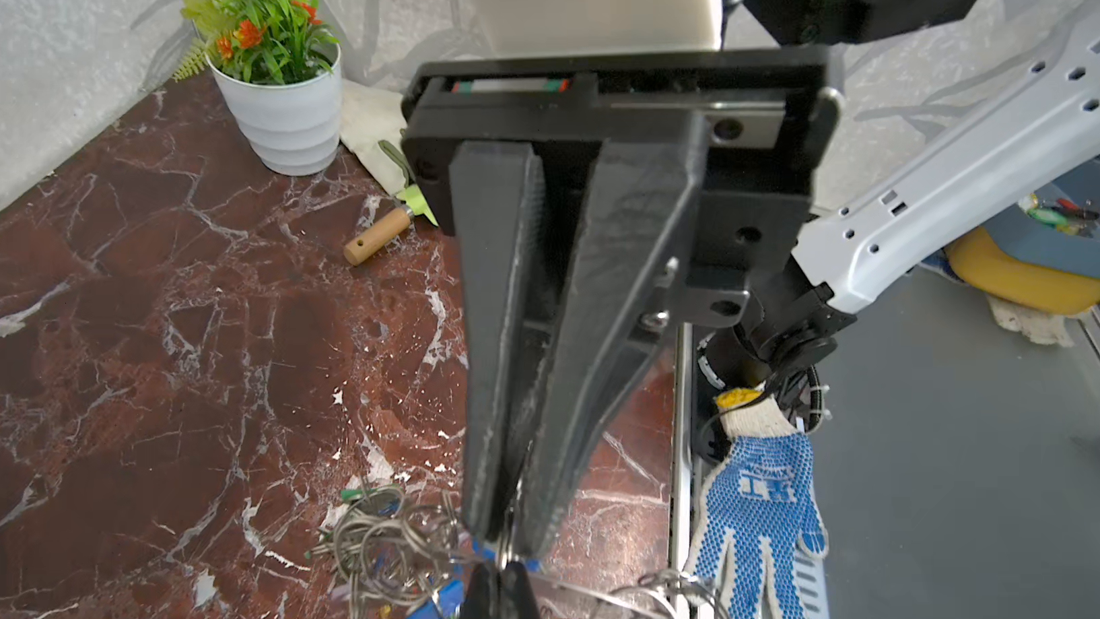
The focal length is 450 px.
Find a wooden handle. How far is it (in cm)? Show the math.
Pixel: (396, 221)
Edges: (346, 259), (408, 211)
Span in the image = sqrt((408 - 346)**2 + (259 - 211)**2) = 78 px
Actual span ~ 8.6 cm
Depth = focal length * actual span / span in the image = 450 * 8.6 / 78 = 49.6 cm
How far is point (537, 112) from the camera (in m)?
0.106
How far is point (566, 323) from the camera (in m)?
0.092
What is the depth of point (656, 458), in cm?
42.3
